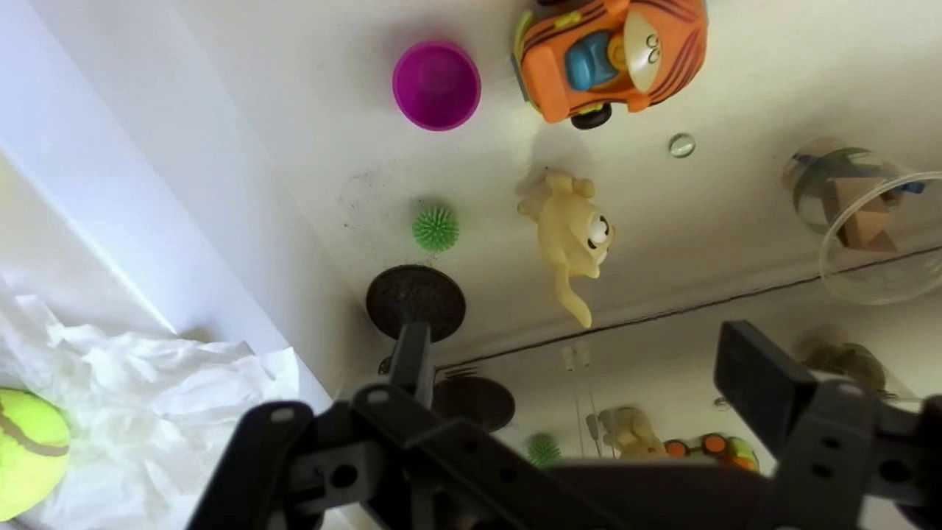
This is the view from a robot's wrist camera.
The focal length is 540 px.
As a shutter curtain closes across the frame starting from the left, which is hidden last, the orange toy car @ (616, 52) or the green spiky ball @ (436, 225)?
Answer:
The orange toy car.
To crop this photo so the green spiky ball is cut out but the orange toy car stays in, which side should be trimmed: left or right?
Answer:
Left.
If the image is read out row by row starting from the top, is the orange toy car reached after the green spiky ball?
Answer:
No.
